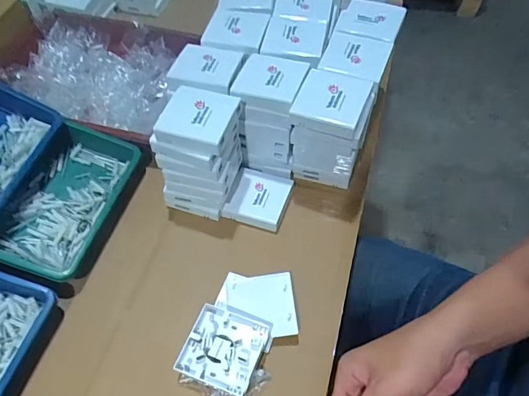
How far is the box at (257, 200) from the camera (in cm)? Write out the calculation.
Endpoints: (225, 203), (280, 222)
True size ≈ 8.7 cm
Apparent size = sqrt((280 - 225)^2 + (222 - 203)^2) = 58 px
Focal length ≈ 410 px
Distance = focal length * true size / apparent size = 410 * 8.7 / 58 = 61.5 cm
